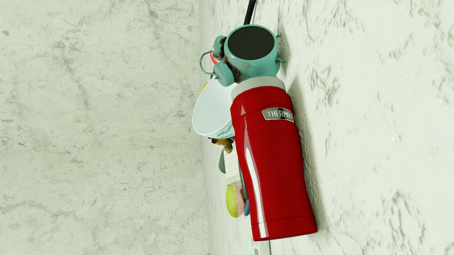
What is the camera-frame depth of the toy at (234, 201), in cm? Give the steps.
Opposite edges: (235, 186), (236, 217)
Physical span across the view ≈ 8.5 cm
Span in pixels = √((236 − 235)² + (217 − 186)²) = 31 px
Focal length ≈ 330 px
Distance from the camera = focal length × physical span ÷ span in pixels = 330 × 8.5 ÷ 31 = 90.5 cm
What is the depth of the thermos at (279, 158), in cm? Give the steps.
Opposite edges: (254, 77), (286, 237)
Physical span across the view ≈ 21.6 cm
Span in pixels = √((286 − 254)² + (237 − 77)²) = 163 px
Distance from the camera = focal length × physical span ÷ span in pixels = 330 × 21.6 ÷ 163 = 43.7 cm
